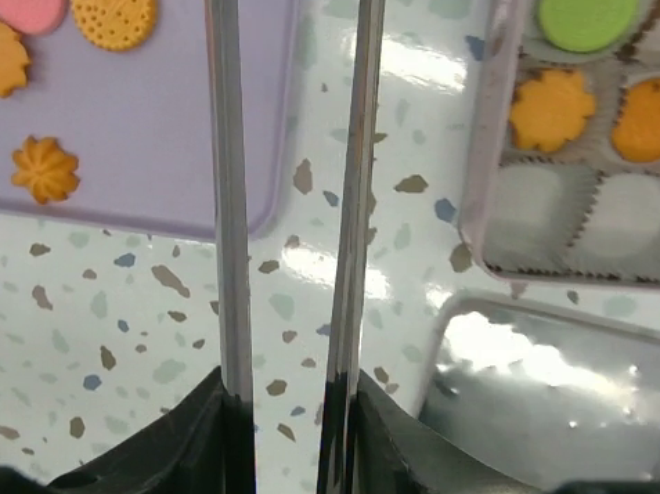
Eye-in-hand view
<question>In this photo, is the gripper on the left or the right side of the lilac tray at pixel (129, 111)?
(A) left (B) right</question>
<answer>(B)</answer>
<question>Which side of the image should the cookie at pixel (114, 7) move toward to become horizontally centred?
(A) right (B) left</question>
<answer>(A)</answer>
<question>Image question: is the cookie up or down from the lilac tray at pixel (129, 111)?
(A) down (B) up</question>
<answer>(B)</answer>
